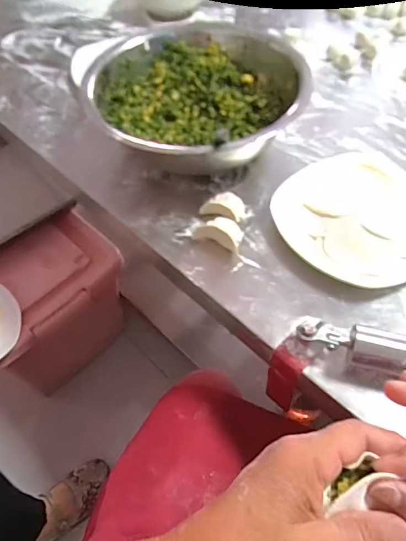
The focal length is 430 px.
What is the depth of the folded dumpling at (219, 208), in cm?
49.8
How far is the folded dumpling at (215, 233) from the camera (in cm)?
47.7
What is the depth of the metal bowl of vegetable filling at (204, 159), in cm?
56.4
